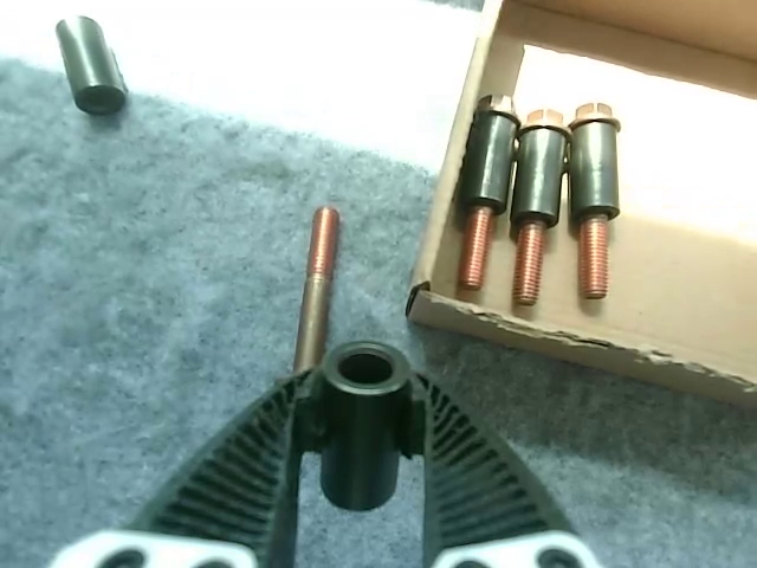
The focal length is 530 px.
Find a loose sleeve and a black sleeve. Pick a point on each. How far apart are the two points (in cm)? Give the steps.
Loose sleeve: pixel (91, 82), depth ≈ 19.9 cm
Black sleeve: pixel (358, 464), depth ≈ 11.9 cm
Offset across the image ≈ 15.5 cm
Depth offset = 19.9 - 11.9 = 8.0 cm
Total distance = sqrt(offset across the image^2 + depth offset^2) = sqrt(15.5^2 + 8.0^2) = 17.4 cm
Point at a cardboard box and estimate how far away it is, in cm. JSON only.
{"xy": [532, 331], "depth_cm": 15.3}
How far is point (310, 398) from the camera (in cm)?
11.5
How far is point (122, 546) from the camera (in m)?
0.07
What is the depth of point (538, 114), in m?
0.21
